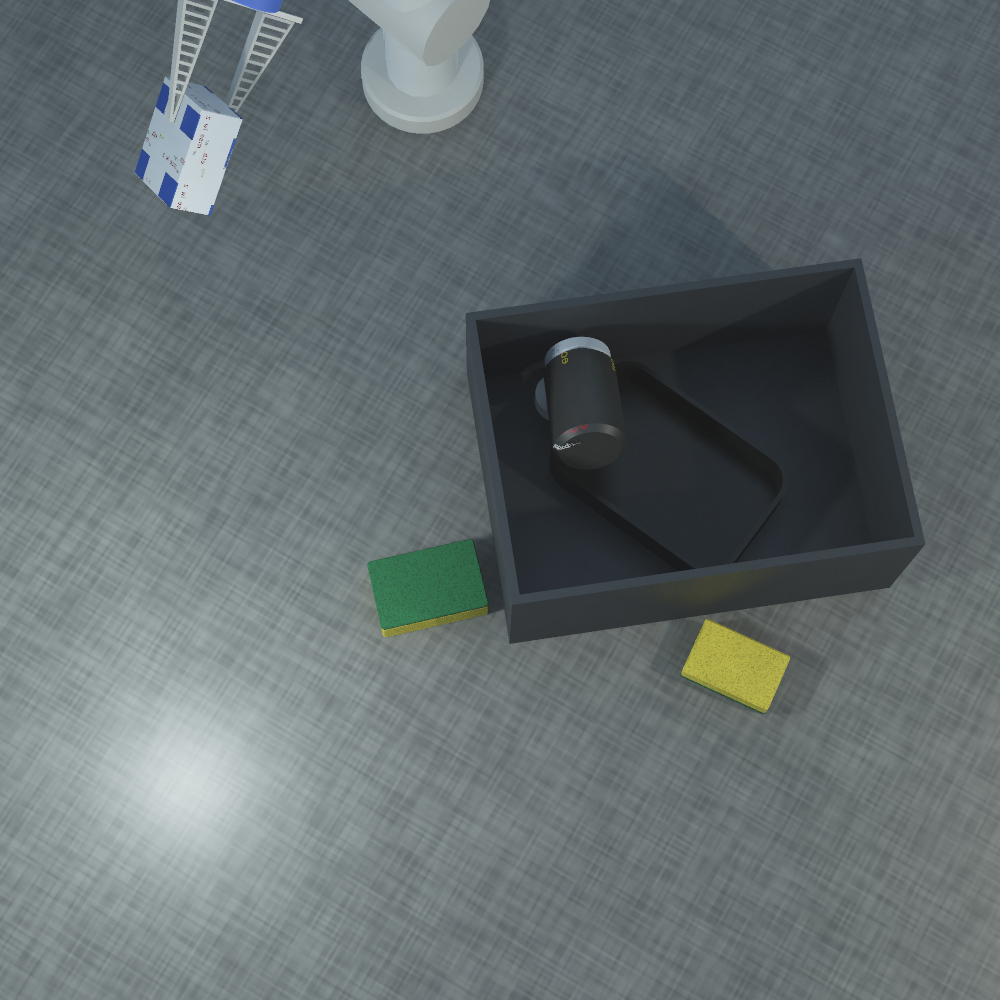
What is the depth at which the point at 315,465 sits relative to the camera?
203.6 cm

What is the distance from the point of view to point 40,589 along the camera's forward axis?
2.00 metres

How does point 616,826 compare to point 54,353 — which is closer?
point 616,826

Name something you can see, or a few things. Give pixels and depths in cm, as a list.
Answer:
- jar [583, 404]: 189.3 cm
- sponge [735, 666]: 195.0 cm

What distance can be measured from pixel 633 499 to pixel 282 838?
0.50 m

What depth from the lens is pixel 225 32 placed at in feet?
7.17

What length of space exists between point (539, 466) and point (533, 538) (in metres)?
0.08

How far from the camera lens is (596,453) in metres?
1.91

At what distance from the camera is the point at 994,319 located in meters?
2.09

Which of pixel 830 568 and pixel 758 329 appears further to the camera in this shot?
pixel 758 329

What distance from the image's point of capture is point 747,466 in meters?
2.03

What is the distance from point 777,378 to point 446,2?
1.728ft

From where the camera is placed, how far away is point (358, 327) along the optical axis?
2.08 meters

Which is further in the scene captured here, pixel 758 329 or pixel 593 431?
pixel 758 329

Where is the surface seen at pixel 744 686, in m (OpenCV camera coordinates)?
(0.247, 0.188, 1.944)

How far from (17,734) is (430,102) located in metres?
0.81

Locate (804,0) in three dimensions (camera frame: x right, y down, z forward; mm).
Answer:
(348, -571, 2202)

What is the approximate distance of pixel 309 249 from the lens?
82.99 inches
